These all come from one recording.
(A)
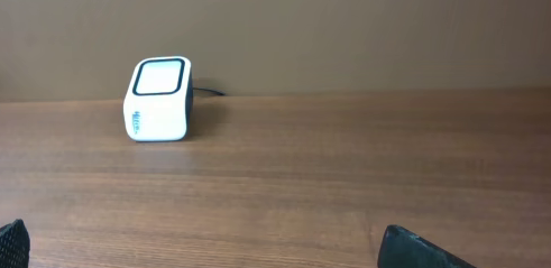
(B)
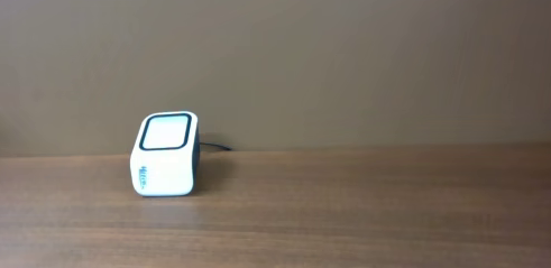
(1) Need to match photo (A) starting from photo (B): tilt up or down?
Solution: down
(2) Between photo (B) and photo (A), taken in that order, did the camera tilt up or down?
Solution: down
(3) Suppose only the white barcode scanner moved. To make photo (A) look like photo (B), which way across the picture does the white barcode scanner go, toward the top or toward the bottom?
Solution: toward the bottom
